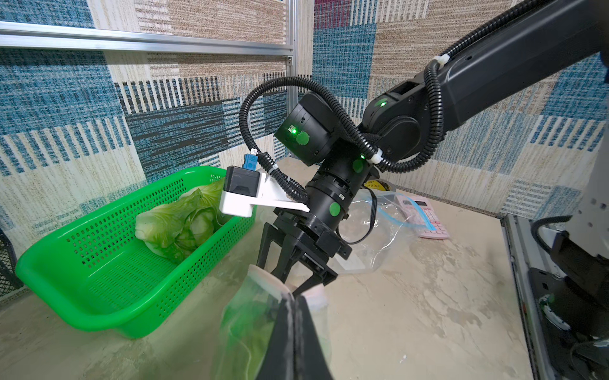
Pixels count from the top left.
Depth of pixel x=266, y=38 from the viewer in inches? Roughly is fine. Spell it out.
twenty-seven inches
Depth of pixel x=446, y=199 from the viewer in inches? Roughly is fine. Spell it out.
twenty-six inches
Depth of pixel x=533, y=12 from the viewer in inches? Roughly is fine. Spell it out.
seven inches
